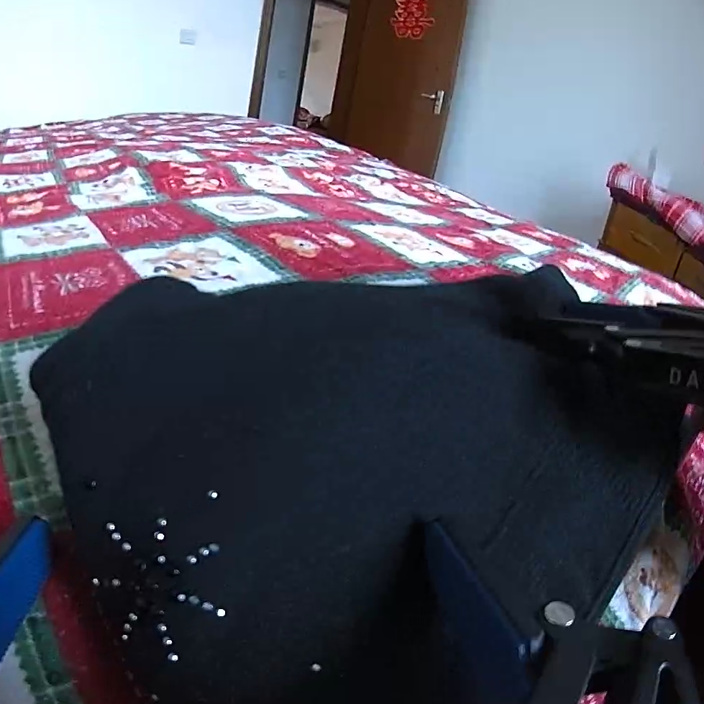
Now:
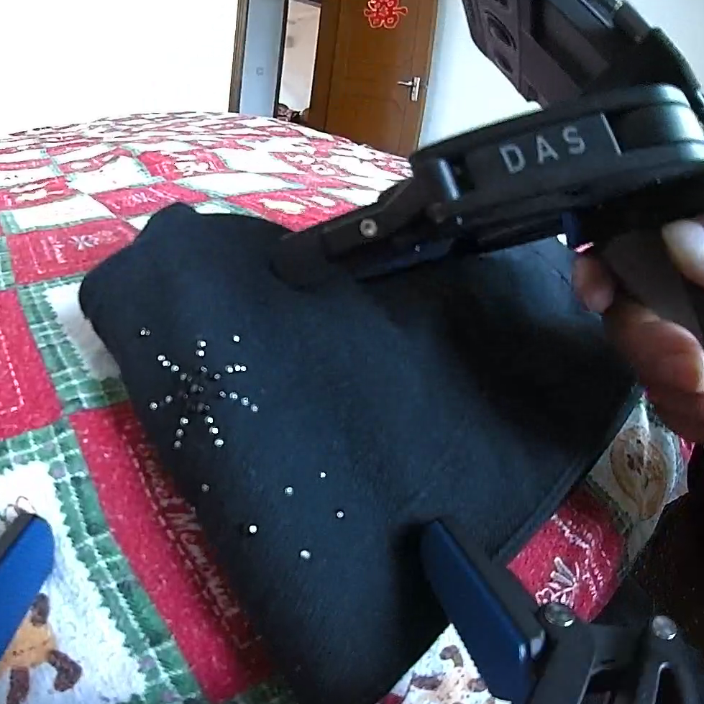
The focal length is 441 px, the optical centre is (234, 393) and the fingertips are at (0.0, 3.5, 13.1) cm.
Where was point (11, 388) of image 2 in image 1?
out of view
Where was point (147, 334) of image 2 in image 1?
[97, 487]
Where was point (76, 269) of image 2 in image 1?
[53, 324]
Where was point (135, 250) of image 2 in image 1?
[92, 346]
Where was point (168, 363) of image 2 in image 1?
[118, 536]
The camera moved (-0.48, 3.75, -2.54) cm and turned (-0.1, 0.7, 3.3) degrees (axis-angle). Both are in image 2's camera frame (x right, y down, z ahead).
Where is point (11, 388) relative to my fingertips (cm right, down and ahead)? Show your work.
Same point in image 1: out of view, so can't triangulate
Estimated depth: about 13.7 cm
Right of the camera: about -7.6 cm
Down from the camera: about -0.2 cm
Offset = (right, down, depth) - fingertips = (-7.6, -0.2, 13.7) - (0.0, 3.5, 13.1) = (-7.6, -3.7, 0.6) cm
Would the fingertips close on that exact spot? no
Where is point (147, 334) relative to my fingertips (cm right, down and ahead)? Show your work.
Same point in image 1: (97, 487)
Lens distortion: small
Without the rotation = (97, 487) rotated by (0.1, -0.7, -3.3) degrees = (97, 494)
Shift in y = 494 - 334 = 160 px
Pixels from centre = 494 - 393 = 101 px
Depth = (focal length * move down - pixels from centre * move ahead) / shift = (441 * 3.75 - 101 * (-2.54)) / 160 = (1653.75 - (-256.54)) / 160 = 1910.29 / 160 = 11.9 cm
Right of the camera = (x - centre x) * depth / focal length = (147 - 234) * 11.9 / 441 = -2.3 cm
Down from the camera = (y - centre y) * depth / focal length = (334 - 393) * 11.9 / 441 = -1.6 cm
Offset = (right, down, depth) - fingertips = (-2.3, -1.6, 11.9) - (0.0, 3.5, 13.1) = (-2.3, -5.1, -1.2) cm
Would the fingertips close on that exact spot? no
